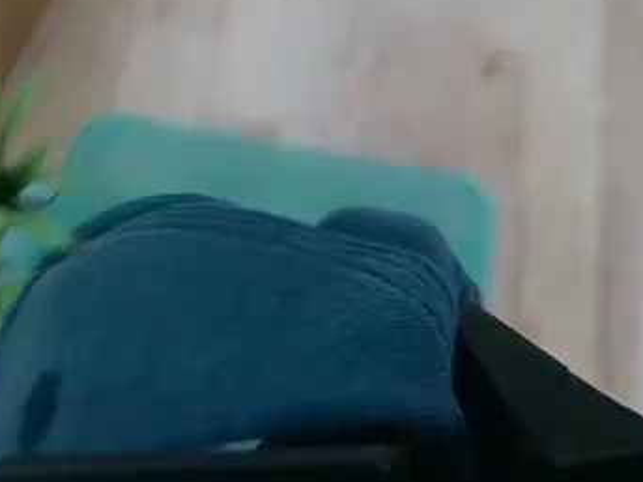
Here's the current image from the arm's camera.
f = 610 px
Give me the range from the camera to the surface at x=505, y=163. 344 millimeters or so.
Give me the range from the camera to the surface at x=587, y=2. 380 millimeters or so.
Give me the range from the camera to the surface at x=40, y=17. 353 millimeters or so.
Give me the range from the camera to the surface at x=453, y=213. 277 millimeters or so.
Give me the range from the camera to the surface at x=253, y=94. 349 millimeters or so.
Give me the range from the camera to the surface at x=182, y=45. 355 millimeters or so.
